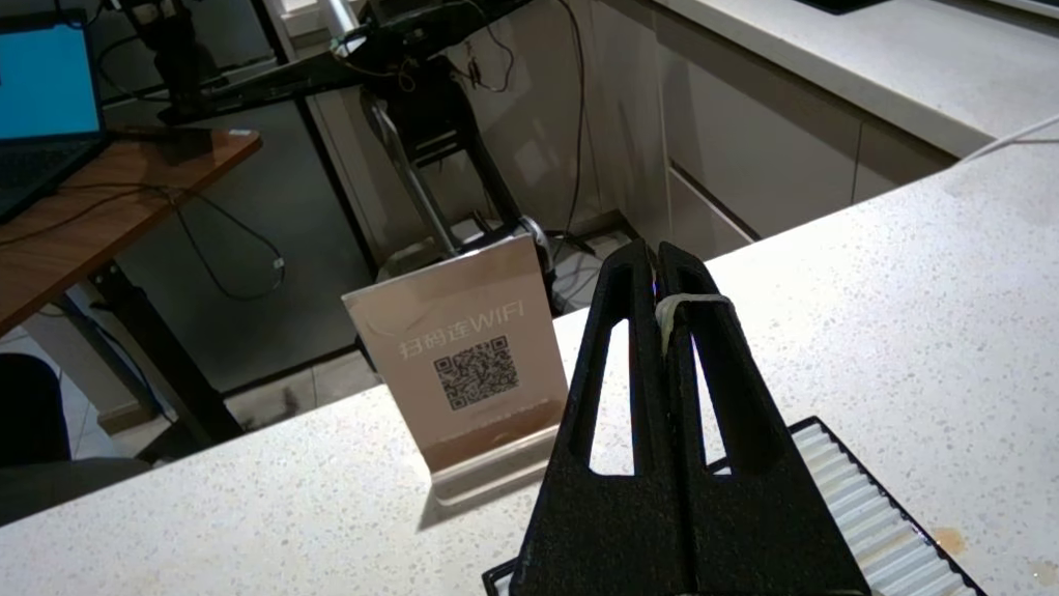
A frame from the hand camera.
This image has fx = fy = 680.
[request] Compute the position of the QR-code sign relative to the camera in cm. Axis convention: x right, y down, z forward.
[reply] [-7.3, 4.1, 40.3]
